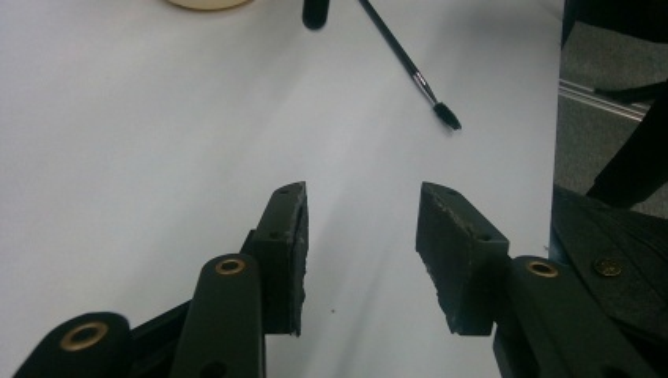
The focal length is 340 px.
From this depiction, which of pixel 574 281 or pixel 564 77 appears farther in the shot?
pixel 564 77

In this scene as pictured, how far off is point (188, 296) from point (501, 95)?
0.245m

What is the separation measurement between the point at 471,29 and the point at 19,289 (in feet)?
1.144

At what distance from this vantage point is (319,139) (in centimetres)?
21.9

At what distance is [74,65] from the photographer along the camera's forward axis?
239 mm

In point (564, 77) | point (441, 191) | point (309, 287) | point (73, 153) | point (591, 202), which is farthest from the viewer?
point (564, 77)

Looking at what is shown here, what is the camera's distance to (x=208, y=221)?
186 millimetres

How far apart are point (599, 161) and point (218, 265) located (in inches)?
48.97

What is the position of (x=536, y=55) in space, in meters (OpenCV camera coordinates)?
(0.165, -0.109, 0.278)

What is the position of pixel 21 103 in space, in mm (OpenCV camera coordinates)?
(-202, -56, 219)

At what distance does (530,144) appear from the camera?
22.9cm

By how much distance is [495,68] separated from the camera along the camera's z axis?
0.873 feet

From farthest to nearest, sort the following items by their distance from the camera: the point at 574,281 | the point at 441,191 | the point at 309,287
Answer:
the point at 309,287 > the point at 441,191 > the point at 574,281

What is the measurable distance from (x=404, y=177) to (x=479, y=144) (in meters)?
0.061

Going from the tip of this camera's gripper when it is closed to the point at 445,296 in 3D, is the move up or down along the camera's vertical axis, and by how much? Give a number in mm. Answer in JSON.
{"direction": "down", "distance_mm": 19}

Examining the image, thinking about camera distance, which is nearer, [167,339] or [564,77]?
[167,339]

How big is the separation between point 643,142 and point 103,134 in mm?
505

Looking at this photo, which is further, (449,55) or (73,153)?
(449,55)

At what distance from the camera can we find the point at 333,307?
16.7 centimetres

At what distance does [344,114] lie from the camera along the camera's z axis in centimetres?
23.1

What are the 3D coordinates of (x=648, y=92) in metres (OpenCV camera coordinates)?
(1.031, -0.319, 1.116)

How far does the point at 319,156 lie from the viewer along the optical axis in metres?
0.212

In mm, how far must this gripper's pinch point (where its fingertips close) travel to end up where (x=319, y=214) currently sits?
81

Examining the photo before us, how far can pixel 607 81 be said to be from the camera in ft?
3.910

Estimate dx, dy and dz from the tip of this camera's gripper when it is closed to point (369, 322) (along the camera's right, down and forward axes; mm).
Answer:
(7, 57, 51)

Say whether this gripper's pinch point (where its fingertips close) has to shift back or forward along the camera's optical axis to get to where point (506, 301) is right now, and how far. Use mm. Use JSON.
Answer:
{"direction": "back", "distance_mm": 42}

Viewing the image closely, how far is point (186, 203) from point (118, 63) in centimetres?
13.2
